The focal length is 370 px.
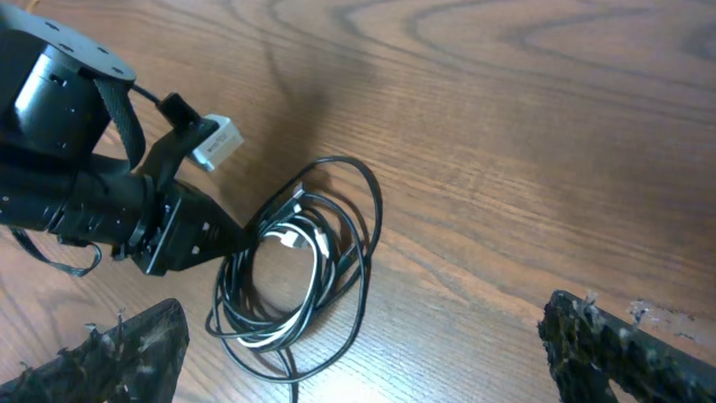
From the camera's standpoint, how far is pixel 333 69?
407mm

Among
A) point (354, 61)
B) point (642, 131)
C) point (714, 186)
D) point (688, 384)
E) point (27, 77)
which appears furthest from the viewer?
point (354, 61)

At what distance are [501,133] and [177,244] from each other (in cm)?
28.1

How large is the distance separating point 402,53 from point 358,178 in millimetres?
142

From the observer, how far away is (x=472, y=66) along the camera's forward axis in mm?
349

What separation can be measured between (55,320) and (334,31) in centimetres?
49.5

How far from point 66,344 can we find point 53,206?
0.32 m

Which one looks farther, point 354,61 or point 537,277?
point 354,61

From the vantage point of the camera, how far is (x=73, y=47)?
0.668ft

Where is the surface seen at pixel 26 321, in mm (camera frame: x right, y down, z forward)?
(-433, 156, 473)

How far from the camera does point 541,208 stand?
293 millimetres

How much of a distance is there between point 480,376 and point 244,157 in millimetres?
319

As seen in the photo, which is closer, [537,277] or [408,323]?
[537,277]

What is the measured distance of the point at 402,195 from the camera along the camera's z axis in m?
0.34

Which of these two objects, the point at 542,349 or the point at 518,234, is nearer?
the point at 542,349

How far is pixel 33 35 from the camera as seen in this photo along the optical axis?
0.18 metres

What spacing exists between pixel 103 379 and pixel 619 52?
1.280 feet

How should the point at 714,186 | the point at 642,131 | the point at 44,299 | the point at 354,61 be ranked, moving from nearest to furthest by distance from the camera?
the point at 714,186 → the point at 642,131 → the point at 354,61 → the point at 44,299

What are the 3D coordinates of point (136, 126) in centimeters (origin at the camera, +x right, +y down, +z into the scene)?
(-14.5, -4.9, 23.6)

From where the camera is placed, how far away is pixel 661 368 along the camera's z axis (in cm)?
6.0

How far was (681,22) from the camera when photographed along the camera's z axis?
0.965 ft

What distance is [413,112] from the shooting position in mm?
357

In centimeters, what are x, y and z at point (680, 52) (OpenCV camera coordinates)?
(25.5, -11.8, 28.8)
